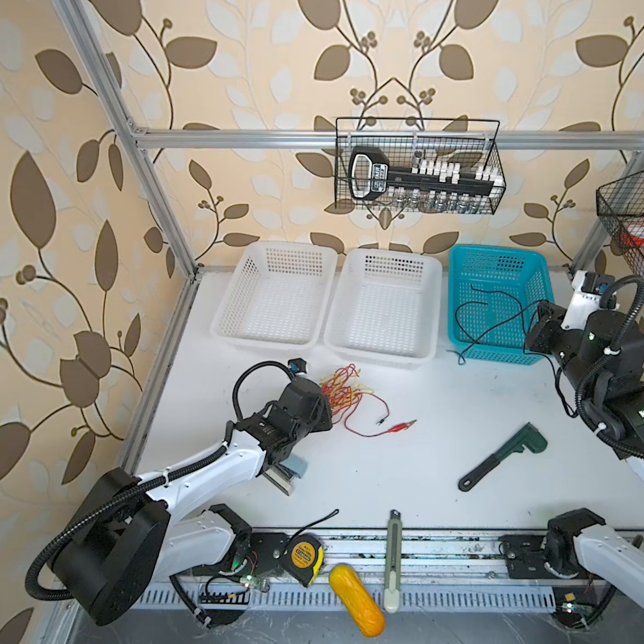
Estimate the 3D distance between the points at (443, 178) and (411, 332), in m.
0.412
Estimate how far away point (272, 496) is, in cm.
83.0
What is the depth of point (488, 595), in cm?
71.8
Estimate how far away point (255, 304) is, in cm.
114.2
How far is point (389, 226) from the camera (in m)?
1.142
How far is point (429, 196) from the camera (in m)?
0.884
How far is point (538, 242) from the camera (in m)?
1.183
